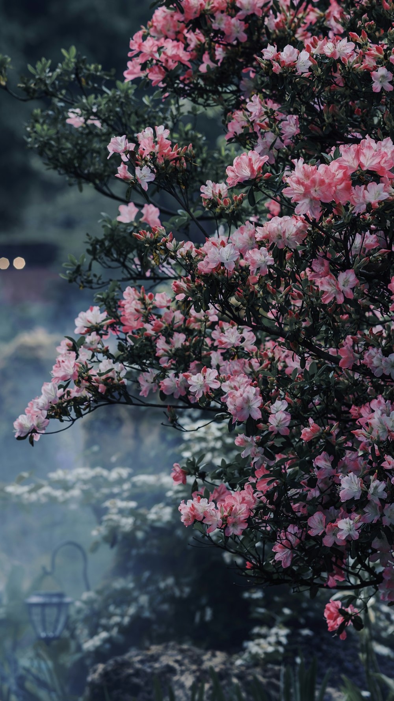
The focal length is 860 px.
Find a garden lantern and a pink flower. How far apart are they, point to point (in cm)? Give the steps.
Garden lantern: pixel (52, 601), depth ≈ 249.2 cm
Pink flower: pixel (336, 616), depth ≈ 139.7 cm
Gap in the image plane ≈ 71.2 cm
Depth gap = 249.2 - 139.7 = 109.5 cm
Total distance = sqrt(gap in the image plane^2 + depth gap^2) = sqrt(71.2^2 + 109.5^2) = 130.6 cm
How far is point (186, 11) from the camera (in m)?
1.479
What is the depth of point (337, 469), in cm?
131.0
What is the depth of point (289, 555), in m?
1.332
